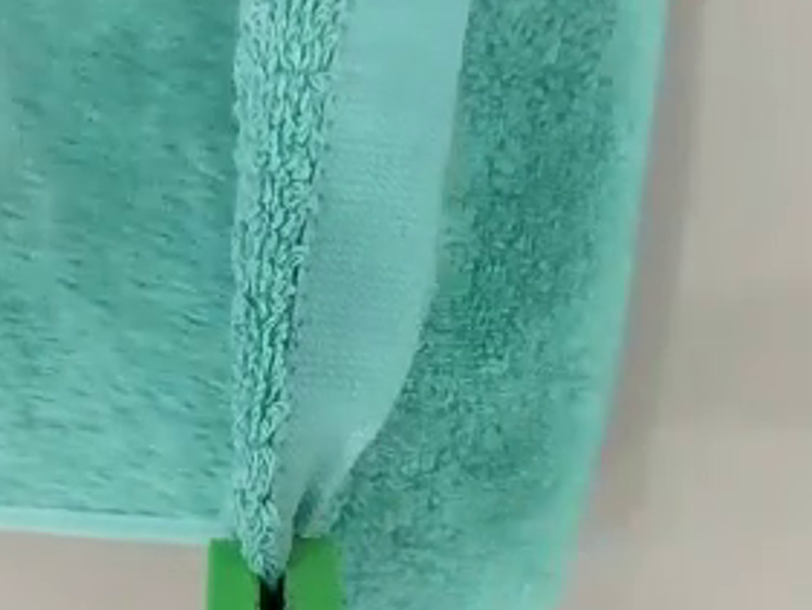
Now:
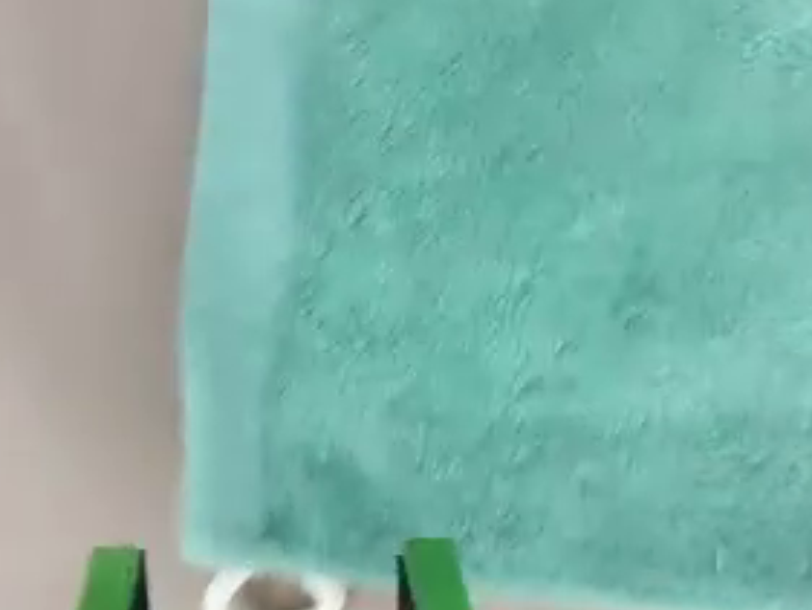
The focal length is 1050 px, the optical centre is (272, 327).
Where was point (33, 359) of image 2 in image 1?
out of view
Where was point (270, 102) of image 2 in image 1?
out of view
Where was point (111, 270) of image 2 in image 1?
out of view
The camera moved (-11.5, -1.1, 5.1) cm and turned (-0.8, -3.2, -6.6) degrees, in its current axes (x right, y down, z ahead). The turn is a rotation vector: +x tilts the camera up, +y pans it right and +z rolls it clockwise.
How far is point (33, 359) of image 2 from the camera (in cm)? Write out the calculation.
Same point in image 1: out of view, so can't triangulate
Depth by eye ≈ 21.3 cm
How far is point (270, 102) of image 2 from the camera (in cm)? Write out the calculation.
Same point in image 1: out of view, so can't triangulate
Depth by eye ≈ 18.5 cm
